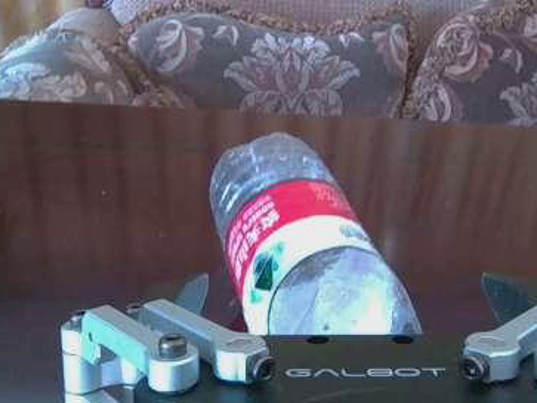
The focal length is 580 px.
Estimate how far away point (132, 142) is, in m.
0.42
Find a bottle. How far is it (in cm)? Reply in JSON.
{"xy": [309, 274], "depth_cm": 21.2}
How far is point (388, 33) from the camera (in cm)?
142.2
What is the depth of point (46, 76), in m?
1.11
